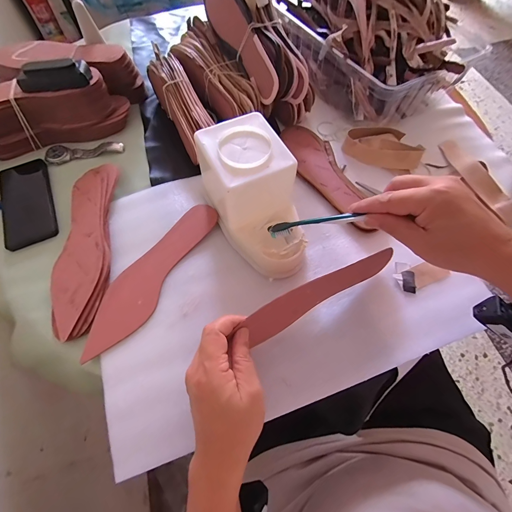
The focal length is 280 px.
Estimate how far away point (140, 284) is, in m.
0.388
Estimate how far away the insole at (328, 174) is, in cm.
47.0
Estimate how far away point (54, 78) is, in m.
0.437
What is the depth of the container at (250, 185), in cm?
37.7
